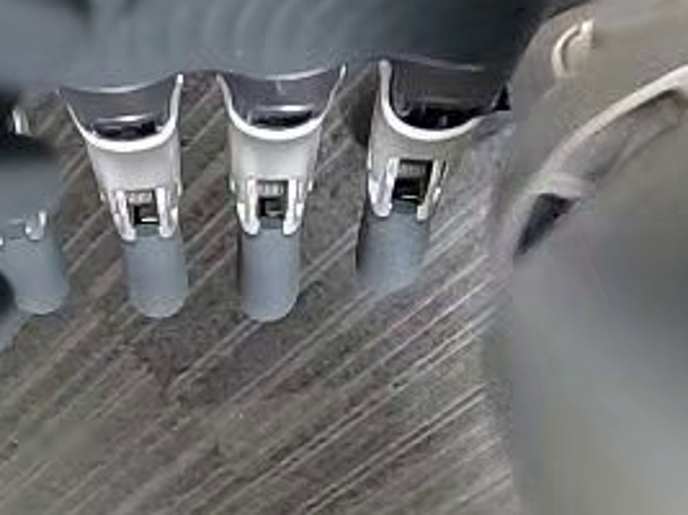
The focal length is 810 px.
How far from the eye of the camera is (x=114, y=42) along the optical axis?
91 millimetres

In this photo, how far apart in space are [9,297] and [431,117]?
0.11 meters

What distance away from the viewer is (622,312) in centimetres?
14.8

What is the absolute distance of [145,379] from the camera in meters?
0.65

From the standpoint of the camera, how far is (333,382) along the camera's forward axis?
0.63 m

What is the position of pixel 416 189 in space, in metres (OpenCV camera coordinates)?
(0.017, -0.016, 0.204)

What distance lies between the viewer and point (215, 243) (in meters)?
0.62

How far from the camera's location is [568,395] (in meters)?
0.15

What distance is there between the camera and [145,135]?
0.15 metres

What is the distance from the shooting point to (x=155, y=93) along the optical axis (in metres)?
0.13

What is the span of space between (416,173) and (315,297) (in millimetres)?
426

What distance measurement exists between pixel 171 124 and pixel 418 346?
478mm

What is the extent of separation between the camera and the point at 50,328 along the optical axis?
0.66 meters

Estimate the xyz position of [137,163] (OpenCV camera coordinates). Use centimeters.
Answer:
(-3.9, -1.8, 15.5)

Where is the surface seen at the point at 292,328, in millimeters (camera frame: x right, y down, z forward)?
(-39, 55, 624)

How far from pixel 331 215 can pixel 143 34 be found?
1.666 ft
